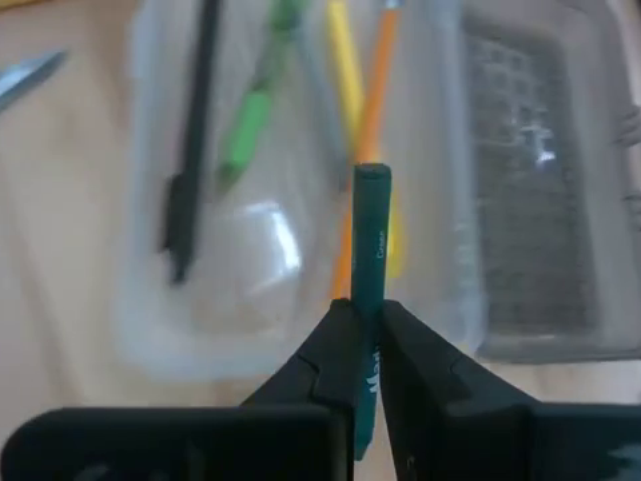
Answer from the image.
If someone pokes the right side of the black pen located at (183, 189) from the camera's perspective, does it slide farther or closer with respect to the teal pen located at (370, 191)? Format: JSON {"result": "farther"}
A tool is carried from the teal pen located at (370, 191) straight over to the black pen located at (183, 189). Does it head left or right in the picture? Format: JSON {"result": "left"}
